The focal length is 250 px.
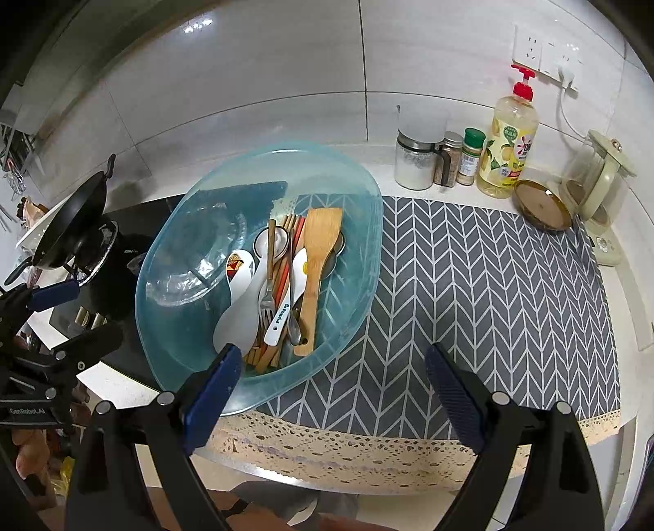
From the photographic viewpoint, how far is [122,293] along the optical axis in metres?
0.36

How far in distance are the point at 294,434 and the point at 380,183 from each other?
0.42 metres

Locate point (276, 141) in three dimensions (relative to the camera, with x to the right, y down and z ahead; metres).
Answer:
(-0.119, -0.286, 0.457)

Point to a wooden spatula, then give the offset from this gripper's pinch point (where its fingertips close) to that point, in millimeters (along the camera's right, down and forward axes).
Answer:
(317,265), offset (-21, -53, 174)

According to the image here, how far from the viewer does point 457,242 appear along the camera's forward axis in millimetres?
345

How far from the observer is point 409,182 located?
40.9cm

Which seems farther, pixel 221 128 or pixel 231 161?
pixel 221 128

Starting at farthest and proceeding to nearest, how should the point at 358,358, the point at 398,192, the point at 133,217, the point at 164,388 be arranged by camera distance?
1. the point at 133,217
2. the point at 398,192
3. the point at 358,358
4. the point at 164,388

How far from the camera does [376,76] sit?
32.3cm

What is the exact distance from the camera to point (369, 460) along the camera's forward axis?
0.21 m

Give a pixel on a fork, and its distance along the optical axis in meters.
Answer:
[268, 282], 0.306 meters

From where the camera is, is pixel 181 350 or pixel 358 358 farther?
pixel 358 358

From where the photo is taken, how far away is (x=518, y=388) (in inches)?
8.87

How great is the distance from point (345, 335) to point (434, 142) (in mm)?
333

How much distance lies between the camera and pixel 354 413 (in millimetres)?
240

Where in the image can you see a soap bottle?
(509, 143)

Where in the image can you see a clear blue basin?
(360,261)

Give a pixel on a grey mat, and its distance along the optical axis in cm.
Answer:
(491,294), 29.4 cm

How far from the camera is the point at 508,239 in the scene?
339 mm

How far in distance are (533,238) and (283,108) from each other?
1.691 feet

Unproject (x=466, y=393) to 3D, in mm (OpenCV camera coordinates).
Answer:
(47, 40, 73)

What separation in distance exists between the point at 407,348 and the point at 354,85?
1.404 feet
